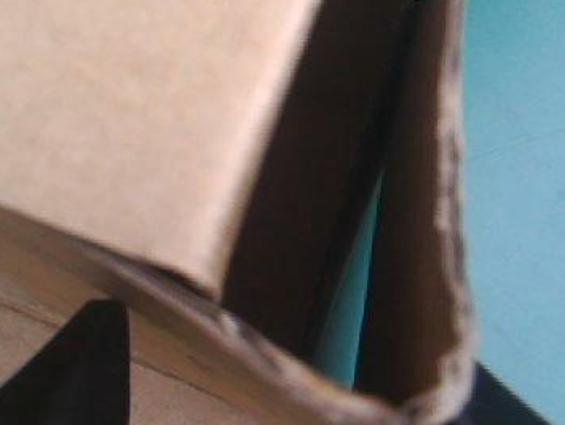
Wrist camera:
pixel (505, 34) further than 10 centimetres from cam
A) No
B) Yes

B

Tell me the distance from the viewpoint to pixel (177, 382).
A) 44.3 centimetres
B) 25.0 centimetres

B

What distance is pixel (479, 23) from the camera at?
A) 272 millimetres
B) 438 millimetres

A

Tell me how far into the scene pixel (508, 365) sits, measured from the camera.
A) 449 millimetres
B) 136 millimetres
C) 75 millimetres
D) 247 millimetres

D

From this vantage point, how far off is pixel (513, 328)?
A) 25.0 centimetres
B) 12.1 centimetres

A

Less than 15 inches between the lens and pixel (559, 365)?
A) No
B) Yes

B

